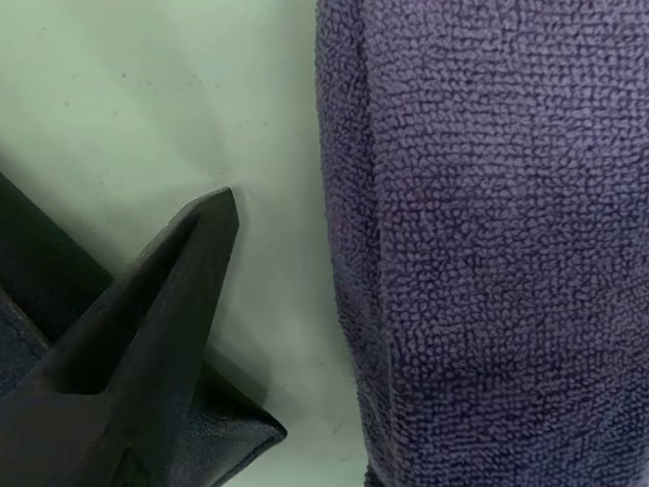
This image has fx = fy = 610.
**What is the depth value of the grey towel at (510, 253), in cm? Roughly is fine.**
8

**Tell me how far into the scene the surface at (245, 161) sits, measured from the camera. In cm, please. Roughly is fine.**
13

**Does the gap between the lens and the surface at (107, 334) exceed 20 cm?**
no

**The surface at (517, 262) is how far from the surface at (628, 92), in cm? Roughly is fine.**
3

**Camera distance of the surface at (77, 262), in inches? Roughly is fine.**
5

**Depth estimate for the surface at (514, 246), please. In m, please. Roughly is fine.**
0.08

